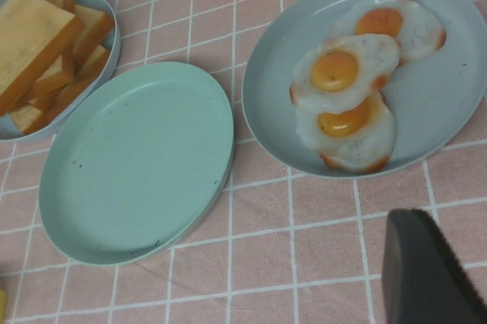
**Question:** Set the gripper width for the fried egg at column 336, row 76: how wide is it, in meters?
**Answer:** Approximately 0.088m.

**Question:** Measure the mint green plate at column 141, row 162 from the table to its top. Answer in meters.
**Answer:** I'd say 0.016m.

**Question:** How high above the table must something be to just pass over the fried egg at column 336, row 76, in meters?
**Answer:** Its top is 0.022m up.

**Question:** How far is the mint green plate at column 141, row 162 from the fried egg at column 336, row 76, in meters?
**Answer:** Looks like 0.182m.

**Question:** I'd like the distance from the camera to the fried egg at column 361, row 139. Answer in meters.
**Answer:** Estimated at 0.386m.

